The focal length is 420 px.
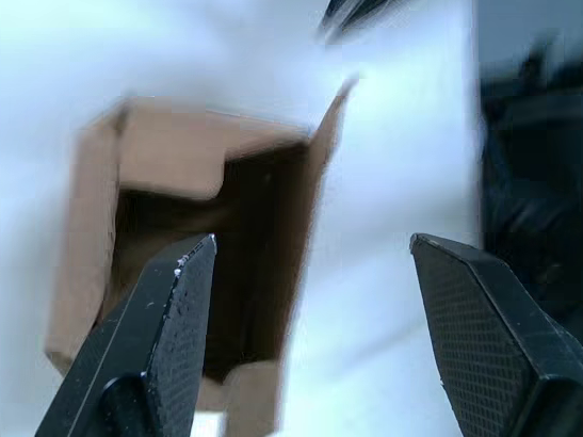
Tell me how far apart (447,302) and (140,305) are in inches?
2.22

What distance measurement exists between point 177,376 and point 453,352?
5.0cm

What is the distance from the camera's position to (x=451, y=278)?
0.264ft

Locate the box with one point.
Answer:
(242, 247)

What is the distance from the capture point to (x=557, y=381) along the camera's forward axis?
5.5 centimetres

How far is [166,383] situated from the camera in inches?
2.45

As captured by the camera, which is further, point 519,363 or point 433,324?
point 433,324

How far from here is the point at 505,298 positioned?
0.218 ft

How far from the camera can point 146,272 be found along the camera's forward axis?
72 millimetres

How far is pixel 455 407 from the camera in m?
0.08

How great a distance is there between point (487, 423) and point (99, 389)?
5.8 centimetres

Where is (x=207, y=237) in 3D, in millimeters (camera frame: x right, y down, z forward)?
(-18, 4, 89)

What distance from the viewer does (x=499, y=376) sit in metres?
0.06

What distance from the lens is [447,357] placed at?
0.274 feet

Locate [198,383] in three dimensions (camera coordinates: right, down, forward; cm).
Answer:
(-1.8, 3.1, 8.0)

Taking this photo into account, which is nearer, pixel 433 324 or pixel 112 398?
pixel 112 398
